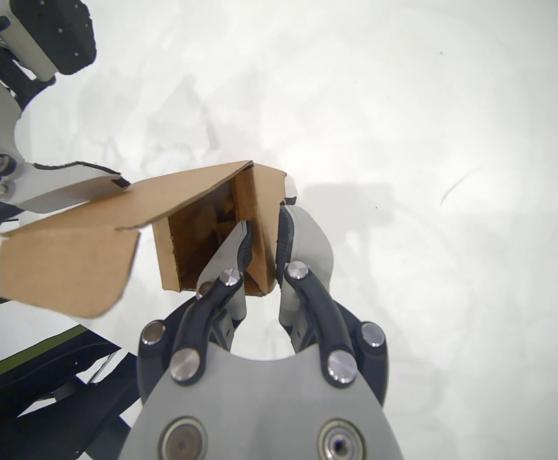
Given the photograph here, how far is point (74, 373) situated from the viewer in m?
0.634

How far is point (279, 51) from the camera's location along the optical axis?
17.3cm

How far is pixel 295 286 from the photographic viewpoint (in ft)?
0.275

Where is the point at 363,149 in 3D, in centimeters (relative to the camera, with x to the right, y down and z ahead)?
(7.6, -5.9, 16.4)

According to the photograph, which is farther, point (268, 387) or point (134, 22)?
point (134, 22)

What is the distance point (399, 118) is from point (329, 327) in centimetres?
16.3

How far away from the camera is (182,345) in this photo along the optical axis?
6.2 cm

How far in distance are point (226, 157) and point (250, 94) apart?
61mm

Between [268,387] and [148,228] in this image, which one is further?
[148,228]

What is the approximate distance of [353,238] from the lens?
0.587ft

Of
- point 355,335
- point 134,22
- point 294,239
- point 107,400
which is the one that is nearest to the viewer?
point 355,335

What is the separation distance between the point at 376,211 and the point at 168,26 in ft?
0.902

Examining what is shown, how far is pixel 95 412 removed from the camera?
0.539 meters

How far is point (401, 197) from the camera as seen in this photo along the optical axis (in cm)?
16.1

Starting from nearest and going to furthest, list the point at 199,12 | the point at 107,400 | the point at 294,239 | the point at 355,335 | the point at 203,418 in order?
the point at 203,418 → the point at 355,335 → the point at 294,239 → the point at 199,12 → the point at 107,400

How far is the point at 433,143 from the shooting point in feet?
0.483

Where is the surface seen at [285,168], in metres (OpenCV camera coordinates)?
(0.015, -0.048, 0.189)

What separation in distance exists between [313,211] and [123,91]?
0.852ft

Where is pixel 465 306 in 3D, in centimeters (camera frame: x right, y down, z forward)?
(16.2, 7.0, 15.6)

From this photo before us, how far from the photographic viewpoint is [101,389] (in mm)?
595

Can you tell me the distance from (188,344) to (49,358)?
795 mm

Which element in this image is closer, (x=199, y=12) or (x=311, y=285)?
(x=311, y=285)

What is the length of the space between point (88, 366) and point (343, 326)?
99.4 cm
